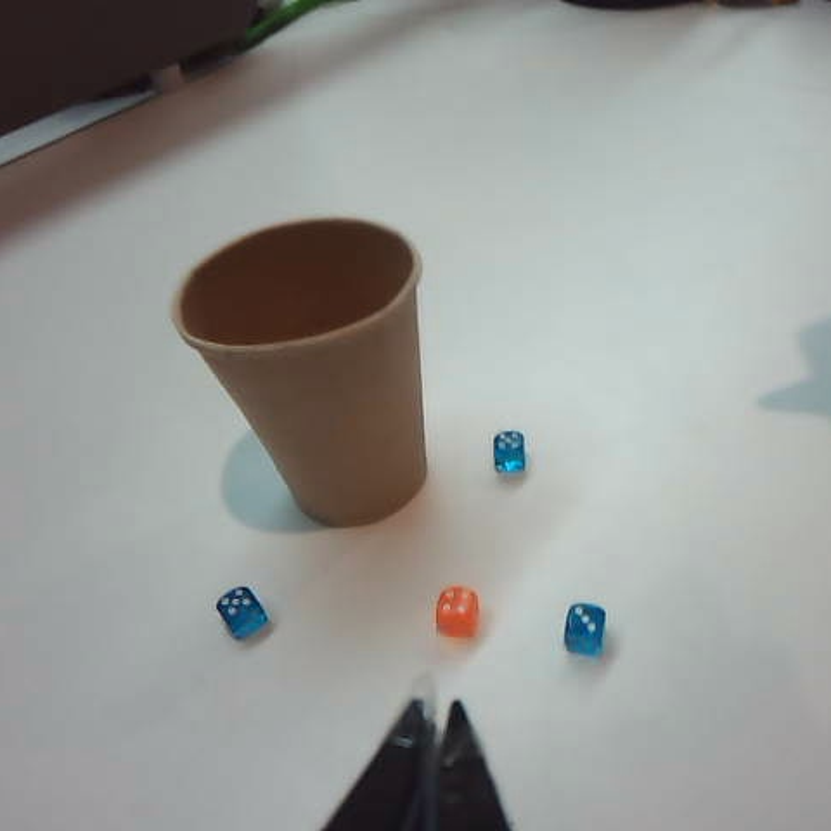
1. Relative to my gripper, is the tan paper cup located at <300, 315> on the left or the right?
left
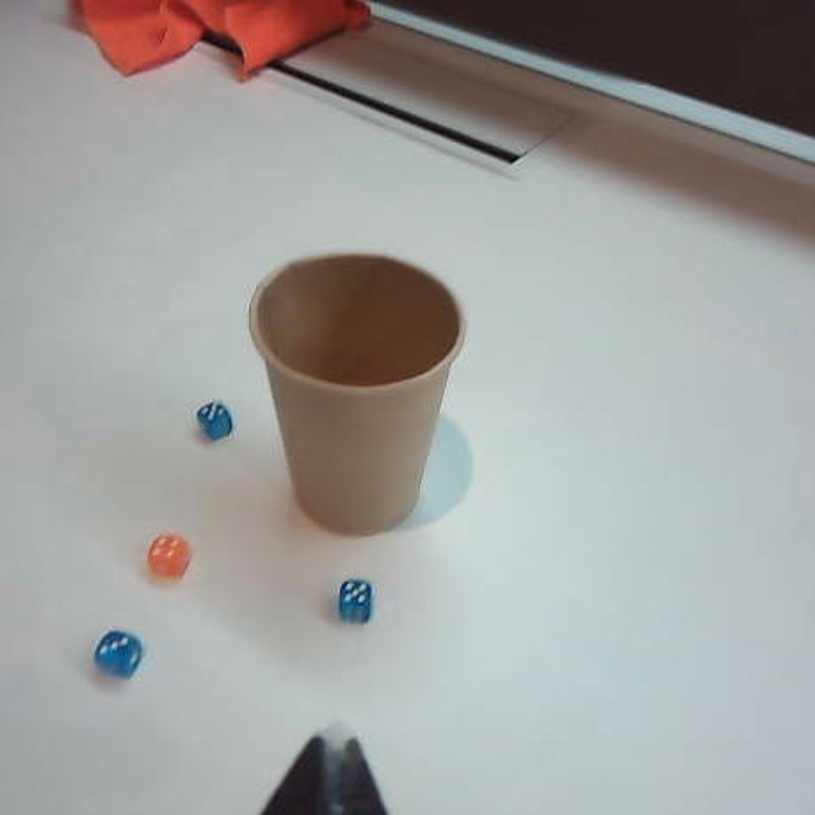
2. Relative to my gripper, is the small orange die located at <171, 550> on the left or the right?
left
